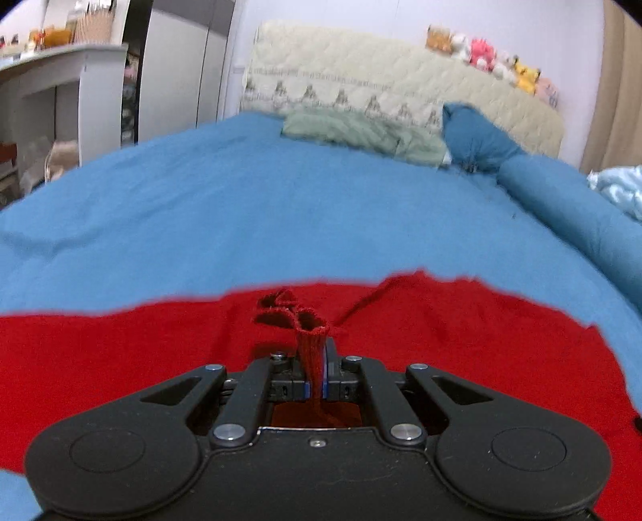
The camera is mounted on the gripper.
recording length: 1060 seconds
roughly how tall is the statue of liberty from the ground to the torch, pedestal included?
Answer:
about 93 metres
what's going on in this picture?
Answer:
a black gripper is pinching a bit of red knit fabric on a bed with a blue cover, with a cream headboard and a row of small plush toys behind it.
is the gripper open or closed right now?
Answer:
it's closed, with some fabric pinched between its fingers.
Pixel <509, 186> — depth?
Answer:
901 millimetres
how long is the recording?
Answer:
it's 1060 seconds long.
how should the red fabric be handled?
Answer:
grip a fold of it and lift slowly so the knit doesn't snag or stretch.
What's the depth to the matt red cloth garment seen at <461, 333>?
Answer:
241 millimetres
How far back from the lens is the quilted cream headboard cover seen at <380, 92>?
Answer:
1188 millimetres
